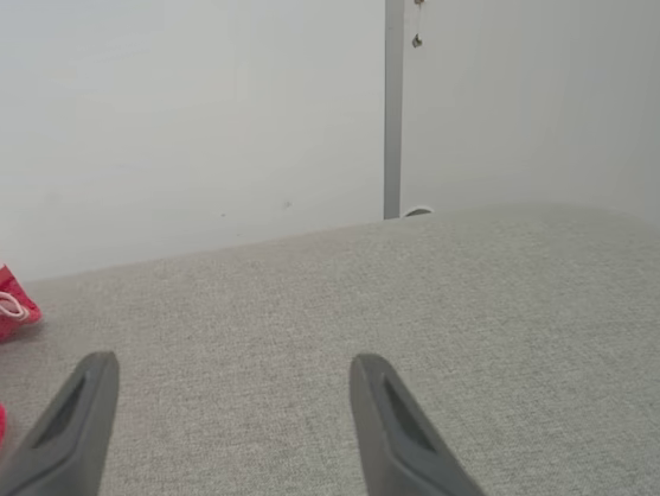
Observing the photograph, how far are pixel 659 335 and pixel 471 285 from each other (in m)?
0.089

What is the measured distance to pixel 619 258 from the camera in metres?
0.373

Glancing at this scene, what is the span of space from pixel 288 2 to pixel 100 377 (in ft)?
1.606

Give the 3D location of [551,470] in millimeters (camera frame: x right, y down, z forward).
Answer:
(79, 80, 217)

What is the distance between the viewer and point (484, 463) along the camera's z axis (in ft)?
0.715

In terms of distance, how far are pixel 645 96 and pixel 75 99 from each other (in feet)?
1.936

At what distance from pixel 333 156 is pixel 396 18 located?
0.135m

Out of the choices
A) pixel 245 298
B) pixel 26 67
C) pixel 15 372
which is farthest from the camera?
pixel 26 67

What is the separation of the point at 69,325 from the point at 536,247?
11.14 inches

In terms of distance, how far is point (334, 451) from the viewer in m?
0.220

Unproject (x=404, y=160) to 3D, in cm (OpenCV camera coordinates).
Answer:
(7.7, -9.3, 66.5)

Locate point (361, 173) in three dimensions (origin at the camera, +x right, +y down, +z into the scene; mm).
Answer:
(30, -73, 606)

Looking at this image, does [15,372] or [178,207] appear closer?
[15,372]

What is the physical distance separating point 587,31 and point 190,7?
1.317 ft

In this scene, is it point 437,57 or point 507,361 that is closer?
point 507,361

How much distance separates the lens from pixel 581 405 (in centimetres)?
24.8

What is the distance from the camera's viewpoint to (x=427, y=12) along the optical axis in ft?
1.999

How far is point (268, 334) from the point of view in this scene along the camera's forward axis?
293mm

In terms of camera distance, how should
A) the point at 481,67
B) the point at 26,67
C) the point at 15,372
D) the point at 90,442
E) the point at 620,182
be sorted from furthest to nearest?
the point at 620,182 > the point at 481,67 > the point at 26,67 > the point at 15,372 > the point at 90,442

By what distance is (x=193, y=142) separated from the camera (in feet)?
1.790

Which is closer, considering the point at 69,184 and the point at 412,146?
the point at 69,184

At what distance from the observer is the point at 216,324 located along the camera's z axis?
0.301m

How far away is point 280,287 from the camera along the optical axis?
340 mm
